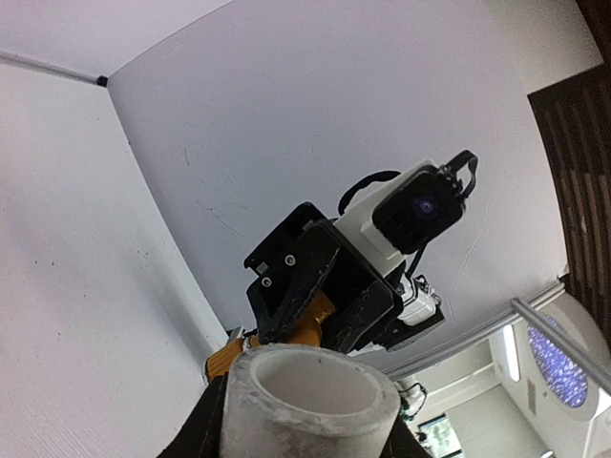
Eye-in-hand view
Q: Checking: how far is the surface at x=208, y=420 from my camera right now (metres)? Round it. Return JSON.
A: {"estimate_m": 0.07}
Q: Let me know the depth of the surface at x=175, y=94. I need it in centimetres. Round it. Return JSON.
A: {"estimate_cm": 71}
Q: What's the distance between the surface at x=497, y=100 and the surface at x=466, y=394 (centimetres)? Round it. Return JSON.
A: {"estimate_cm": 542}
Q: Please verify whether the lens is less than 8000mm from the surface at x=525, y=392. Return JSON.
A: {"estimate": true}
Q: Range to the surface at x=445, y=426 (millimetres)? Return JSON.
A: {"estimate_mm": 4233}
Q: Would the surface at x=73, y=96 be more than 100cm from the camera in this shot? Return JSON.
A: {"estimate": false}
